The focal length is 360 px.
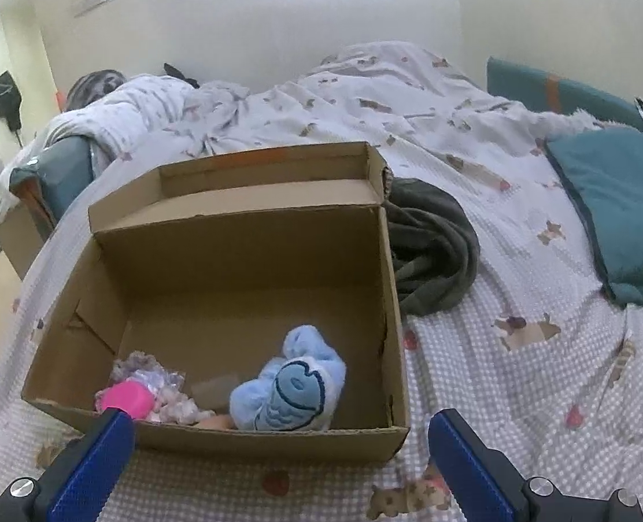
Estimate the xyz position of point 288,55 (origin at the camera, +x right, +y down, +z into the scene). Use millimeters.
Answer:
(-124, -970, 1464)

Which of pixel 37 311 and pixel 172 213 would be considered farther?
pixel 37 311

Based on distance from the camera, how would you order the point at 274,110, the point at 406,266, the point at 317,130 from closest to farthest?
the point at 406,266 < the point at 317,130 < the point at 274,110

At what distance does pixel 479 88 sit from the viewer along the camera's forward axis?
1.118 m

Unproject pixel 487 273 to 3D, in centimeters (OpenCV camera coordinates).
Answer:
(19.4, 0.9, 38.4)

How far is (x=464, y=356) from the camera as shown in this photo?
31.5 cm

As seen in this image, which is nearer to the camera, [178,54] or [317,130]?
[317,130]

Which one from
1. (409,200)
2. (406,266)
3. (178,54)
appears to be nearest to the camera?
(406,266)

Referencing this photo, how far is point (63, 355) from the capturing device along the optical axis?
0.247 metres

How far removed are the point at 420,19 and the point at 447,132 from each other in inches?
43.62

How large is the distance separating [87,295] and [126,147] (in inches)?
23.12

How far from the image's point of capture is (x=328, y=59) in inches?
53.27

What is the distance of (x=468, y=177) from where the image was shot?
0.615 metres

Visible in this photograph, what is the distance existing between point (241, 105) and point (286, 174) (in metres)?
1.027

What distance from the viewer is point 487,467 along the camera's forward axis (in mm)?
70

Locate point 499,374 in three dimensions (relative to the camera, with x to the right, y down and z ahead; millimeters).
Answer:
(171, 100, 293)

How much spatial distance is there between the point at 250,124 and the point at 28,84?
10.028 ft

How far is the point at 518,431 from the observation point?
0.795 ft

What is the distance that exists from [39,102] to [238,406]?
3854 mm

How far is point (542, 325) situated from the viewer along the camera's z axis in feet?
1.040

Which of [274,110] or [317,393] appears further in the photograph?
[274,110]

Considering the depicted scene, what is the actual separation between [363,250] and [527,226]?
0.294 m

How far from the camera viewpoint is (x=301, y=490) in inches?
8.76
